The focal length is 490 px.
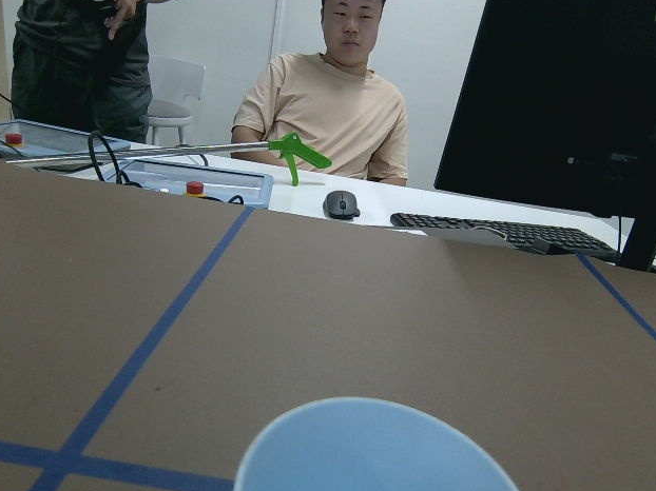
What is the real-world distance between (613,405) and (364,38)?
107.8cm

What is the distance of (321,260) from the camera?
1.573ft

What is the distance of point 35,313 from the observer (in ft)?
1.056

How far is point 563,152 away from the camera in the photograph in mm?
641

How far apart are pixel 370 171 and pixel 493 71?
838 millimetres

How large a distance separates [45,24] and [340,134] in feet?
2.622

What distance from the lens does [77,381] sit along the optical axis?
26.7 centimetres

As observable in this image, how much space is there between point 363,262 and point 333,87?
3.033 ft

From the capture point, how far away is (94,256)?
41.1 cm

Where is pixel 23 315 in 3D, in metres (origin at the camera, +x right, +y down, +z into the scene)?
(-0.200, 0.046, 0.317)

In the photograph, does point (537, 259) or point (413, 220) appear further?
point (413, 220)

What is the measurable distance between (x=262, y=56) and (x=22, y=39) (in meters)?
0.849

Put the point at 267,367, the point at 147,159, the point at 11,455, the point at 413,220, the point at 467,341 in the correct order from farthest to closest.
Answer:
the point at 147,159 → the point at 413,220 → the point at 467,341 → the point at 267,367 → the point at 11,455

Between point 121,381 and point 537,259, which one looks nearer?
point 121,381

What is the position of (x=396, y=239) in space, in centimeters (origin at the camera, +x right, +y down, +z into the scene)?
(8.0, -0.7, 57.3)

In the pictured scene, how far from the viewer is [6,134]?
90.0 centimetres

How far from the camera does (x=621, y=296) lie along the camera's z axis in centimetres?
51.9

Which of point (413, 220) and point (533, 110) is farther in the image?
point (413, 220)

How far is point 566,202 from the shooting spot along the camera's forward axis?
0.671 meters

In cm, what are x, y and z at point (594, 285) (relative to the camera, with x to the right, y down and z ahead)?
(29.6, 4.4, 54.1)

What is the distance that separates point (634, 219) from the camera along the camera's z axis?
0.682m

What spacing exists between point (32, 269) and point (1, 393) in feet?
0.496

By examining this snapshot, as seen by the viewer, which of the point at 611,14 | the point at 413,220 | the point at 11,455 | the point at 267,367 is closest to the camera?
the point at 11,455
